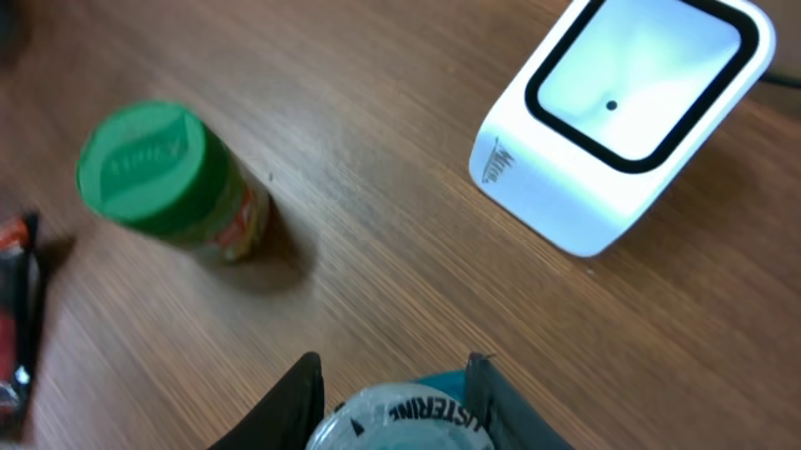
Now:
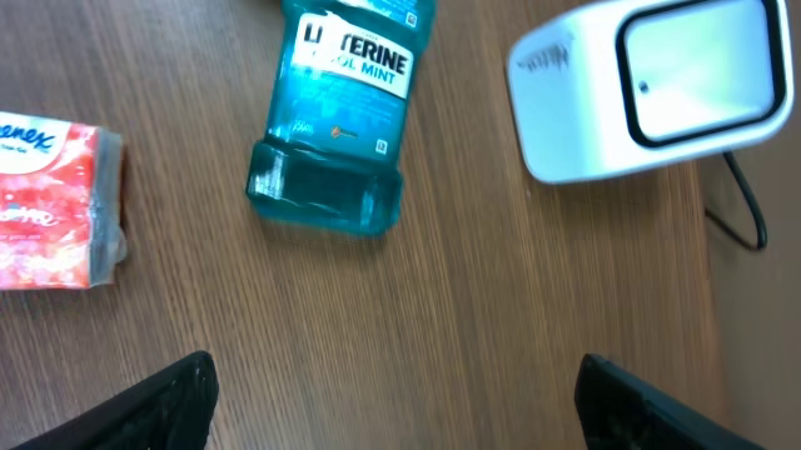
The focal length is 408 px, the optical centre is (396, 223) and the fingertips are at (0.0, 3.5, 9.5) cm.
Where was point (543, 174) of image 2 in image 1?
[586, 250]
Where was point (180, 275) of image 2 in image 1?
out of view
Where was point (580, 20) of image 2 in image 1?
[490, 122]
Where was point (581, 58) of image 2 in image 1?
[517, 146]
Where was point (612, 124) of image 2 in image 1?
[594, 176]
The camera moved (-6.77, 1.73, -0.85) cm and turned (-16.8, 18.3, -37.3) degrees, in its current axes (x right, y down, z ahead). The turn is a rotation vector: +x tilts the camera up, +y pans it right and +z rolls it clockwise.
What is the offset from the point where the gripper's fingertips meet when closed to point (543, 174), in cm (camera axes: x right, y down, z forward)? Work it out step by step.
Match in image 1: (586, 250)
Lens distortion: small
With the camera's turn undone = (586, 250) rotated by (16.8, -18.3, 37.3) degrees = (437, 201)
Disparity in x = 437 - 543 = -106 px
Pixels from centre = 437 - 396 = 41 px
Depth = (focal length * move right - pixels from centre * move ahead) / disparity = (408 * (-6.77) - 41 * (-0.85)) / (-106) = (-2762.16 - (-34.85)) / (-106) = -2727.31 / (-106) = 25.7 cm
Right of the camera = (x - centre x) * depth / focal length = (543 - 396) * 25.7 / 408 = 9.3 cm
Down from the camera = (y - centre y) * depth / focal length = (174 - 223) * 25.7 / 408 = -3.1 cm
From the fingertips = (right, down, depth) - fingertips = (9.3, -3.1, 25.7) - (0.0, 3.5, 9.5) = (9.3, -6.6, 16.2) cm
Is that point where the fingertips would close? no
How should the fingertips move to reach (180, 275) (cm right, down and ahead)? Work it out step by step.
Match in image 1: out of view, so can't triangulate
Depth: about 20.4 cm
Right of the camera = (x - centre x) * depth / focal length = (180 - 396) * 20.4 / 408 = -10.8 cm
Down from the camera = (y - centre y) * depth / focal length = (275 - 223) * 20.4 / 408 = 2.6 cm
From the fingertips = (right, down, depth) - fingertips = (-10.8, 2.6, 20.4) - (0.0, 3.5, 9.5) = (-10.8, -0.9, 10.9) cm
Is that point where the fingertips would close? no
